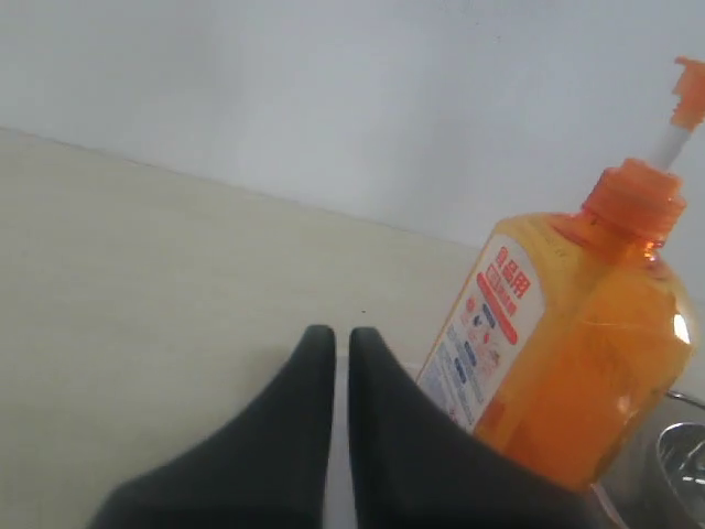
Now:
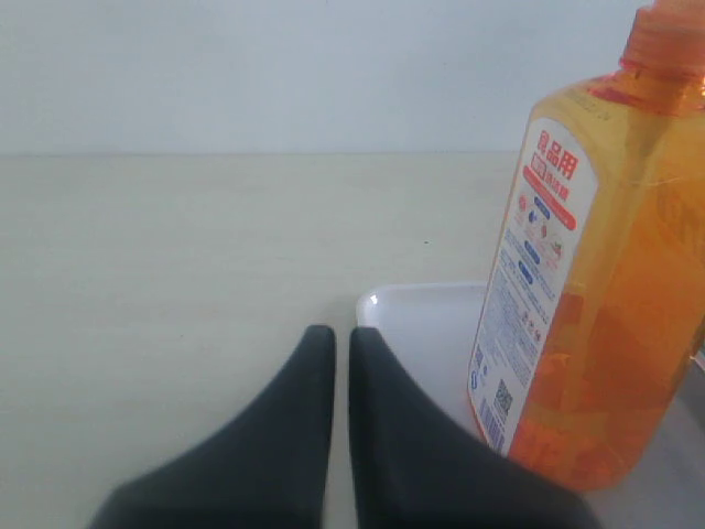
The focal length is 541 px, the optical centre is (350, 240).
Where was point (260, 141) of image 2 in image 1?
[224, 172]
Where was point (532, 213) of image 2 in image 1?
[478, 317]
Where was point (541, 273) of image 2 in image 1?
[475, 376]
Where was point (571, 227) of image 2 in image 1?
[512, 341]
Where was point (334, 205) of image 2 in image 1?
[283, 253]
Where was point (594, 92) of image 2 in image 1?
[554, 227]
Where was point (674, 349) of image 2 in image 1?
[577, 472]
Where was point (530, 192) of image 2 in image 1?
[480, 298]
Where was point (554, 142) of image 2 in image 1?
[512, 261]
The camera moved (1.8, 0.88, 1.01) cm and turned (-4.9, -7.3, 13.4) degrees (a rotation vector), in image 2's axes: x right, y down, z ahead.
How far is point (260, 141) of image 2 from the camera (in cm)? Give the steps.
In image 1: (224, 172)
Lens distortion: small
Without the rotation = (224, 172) rotated by (4.9, 7.3, -13.4) degrees = (276, 150)
Disparity in x = 276 − 260 = 16 px
Pixels from centre = 276 − 350 = -74 px
Depth = (focal length × move right − pixels from centre × move ahead) / disparity = (541 × 1.8 − (-74) × 1.01) / 16 = (973.8 − (-74.74)) / 16 = 1048.54 / 16 = 65.5 cm
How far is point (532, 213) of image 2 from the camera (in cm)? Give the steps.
In image 1: (478, 317)
Lens distortion: small
Without the rotation = (478, 317) rotated by (4.9, 7.3, -13.4) degrees = (562, 232)
Disparity in x = 562 − 532 = 30 px
Pixels from centre = 562 − 350 = 212 px
Depth = (focal length × move right − pixels from centre × move ahead) / disparity = (541 × 1.8 − 212 × 1.01) / 30 = (973.8 − 214.12) / 30 = 759.68 / 30 = 25.3 cm
